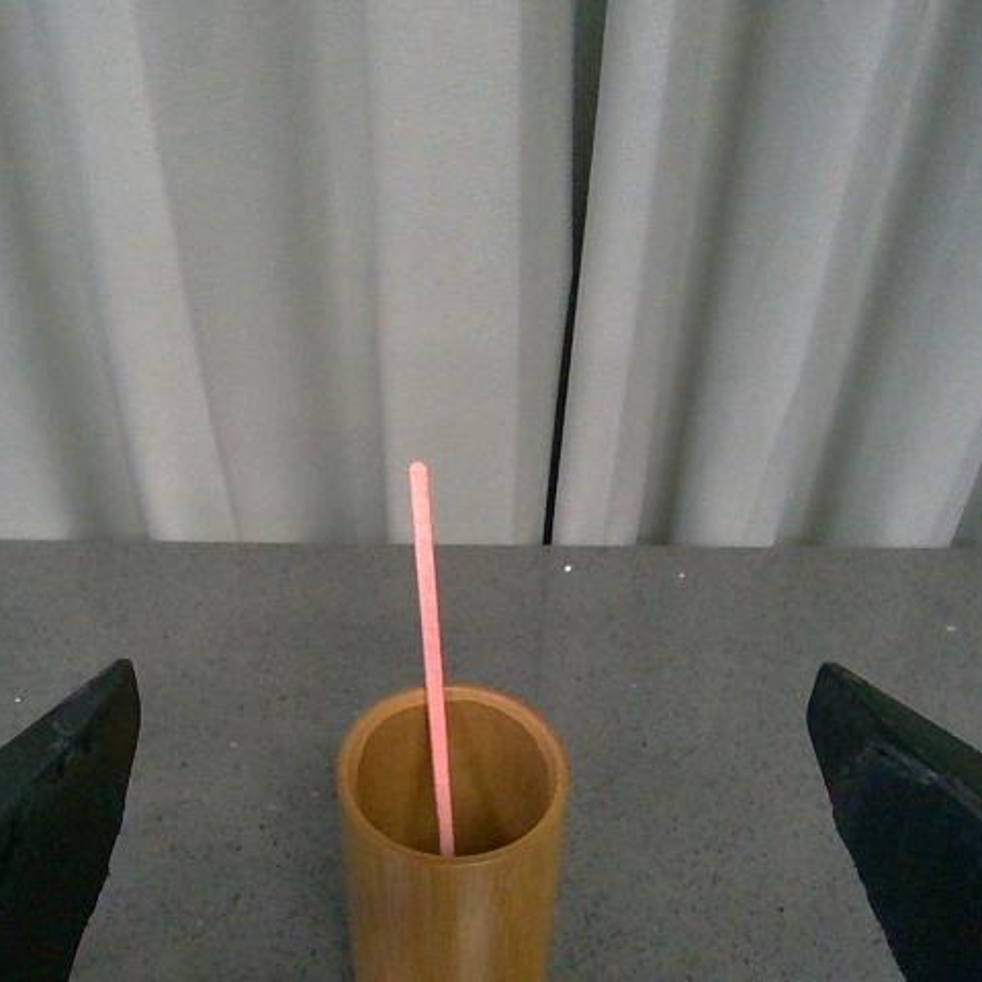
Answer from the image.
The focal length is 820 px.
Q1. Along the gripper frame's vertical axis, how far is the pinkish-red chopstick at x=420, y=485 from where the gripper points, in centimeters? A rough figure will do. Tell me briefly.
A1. It's 8 cm down in the gripper's frame.

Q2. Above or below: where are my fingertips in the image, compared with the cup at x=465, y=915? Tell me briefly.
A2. The fingertips appear above the cup at x=465, y=915 in the image.

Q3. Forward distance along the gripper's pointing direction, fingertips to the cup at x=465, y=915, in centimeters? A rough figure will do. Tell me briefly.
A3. 8 cm or so.

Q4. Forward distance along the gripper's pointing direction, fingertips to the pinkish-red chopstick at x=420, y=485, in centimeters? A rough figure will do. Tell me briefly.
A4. 19 cm or so.

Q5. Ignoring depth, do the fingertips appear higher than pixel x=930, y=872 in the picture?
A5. Yes.

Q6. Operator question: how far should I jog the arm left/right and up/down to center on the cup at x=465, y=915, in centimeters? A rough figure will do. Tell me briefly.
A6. Just 2 cm to the right and 18 cm down.

